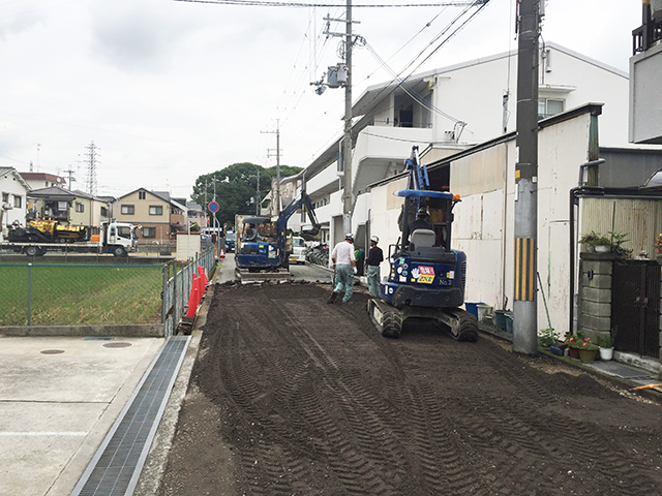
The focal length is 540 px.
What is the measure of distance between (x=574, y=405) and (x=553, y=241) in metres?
4.21

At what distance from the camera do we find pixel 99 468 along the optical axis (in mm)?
4500

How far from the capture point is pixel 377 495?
405 centimetres

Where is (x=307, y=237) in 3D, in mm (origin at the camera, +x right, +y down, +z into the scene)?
(-1781, -831, 41656)

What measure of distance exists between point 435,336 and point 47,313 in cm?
828

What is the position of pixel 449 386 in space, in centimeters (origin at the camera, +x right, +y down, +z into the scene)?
(152, 179, 701)

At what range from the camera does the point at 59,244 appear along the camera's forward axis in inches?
1515

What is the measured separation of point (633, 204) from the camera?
9.04 meters

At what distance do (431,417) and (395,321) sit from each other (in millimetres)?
4245

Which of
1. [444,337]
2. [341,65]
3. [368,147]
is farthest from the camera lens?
[368,147]

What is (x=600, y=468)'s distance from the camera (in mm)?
4586

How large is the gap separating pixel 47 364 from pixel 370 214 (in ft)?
55.7

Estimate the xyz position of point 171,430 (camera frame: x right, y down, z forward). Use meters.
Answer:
(-1.60, 1.83, 5.45)

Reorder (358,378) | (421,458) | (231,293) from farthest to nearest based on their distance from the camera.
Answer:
1. (231,293)
2. (358,378)
3. (421,458)

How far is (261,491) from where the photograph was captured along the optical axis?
412 cm

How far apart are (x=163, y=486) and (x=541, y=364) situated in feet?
20.4

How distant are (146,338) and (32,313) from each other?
10.5ft

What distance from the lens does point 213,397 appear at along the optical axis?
651 cm

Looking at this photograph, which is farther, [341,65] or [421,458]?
[341,65]

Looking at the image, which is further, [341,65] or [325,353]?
[341,65]

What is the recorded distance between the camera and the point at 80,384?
270 inches

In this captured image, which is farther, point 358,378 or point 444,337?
point 444,337

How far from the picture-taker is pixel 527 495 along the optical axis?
407 cm
